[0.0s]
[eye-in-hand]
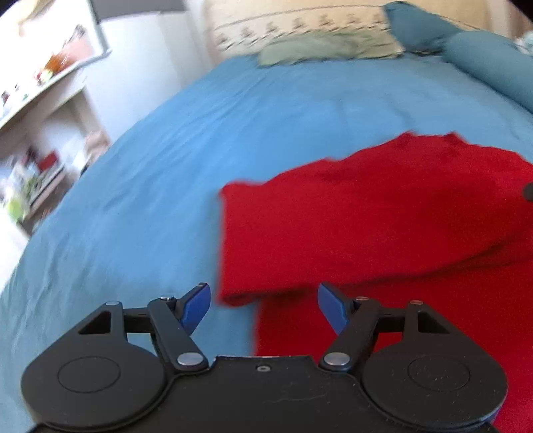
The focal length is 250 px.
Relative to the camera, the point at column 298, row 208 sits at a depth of 0.221 m.
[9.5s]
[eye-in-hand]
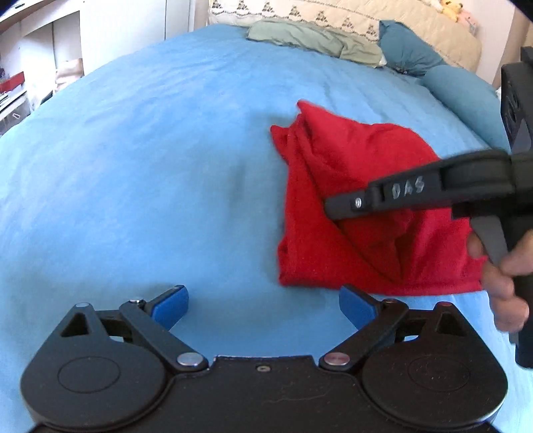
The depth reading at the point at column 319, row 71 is 0.557 m.
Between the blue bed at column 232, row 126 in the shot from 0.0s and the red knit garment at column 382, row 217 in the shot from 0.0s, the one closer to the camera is the red knit garment.
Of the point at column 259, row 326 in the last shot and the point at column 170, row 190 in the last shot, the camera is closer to the point at column 259, row 326 in the last shot.
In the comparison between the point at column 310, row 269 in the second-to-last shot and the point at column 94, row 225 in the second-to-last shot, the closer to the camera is the point at column 310, row 269 in the second-to-last shot.
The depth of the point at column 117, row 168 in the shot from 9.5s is 0.191 m.
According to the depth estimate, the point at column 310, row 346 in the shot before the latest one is 0.143 m from the camera.
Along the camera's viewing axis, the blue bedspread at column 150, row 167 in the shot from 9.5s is 0.200 m out.
